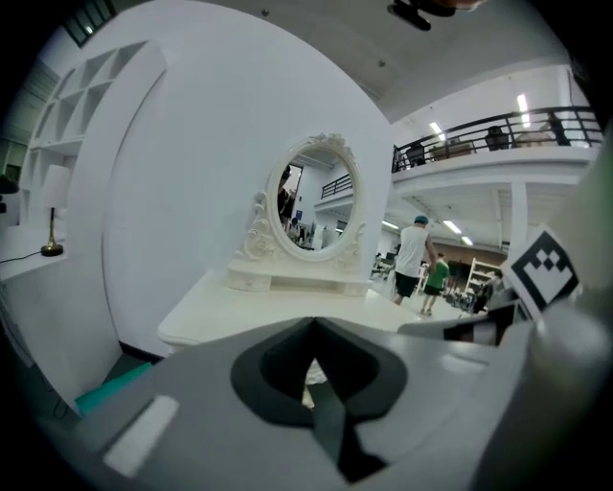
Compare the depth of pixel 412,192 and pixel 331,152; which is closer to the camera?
pixel 331,152
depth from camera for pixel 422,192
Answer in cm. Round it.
231 centimetres
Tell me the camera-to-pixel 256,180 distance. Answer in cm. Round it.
59 centimetres
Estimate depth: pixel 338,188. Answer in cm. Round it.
83 centimetres
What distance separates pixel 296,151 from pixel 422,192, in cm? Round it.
288 centimetres
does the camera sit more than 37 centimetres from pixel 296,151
yes
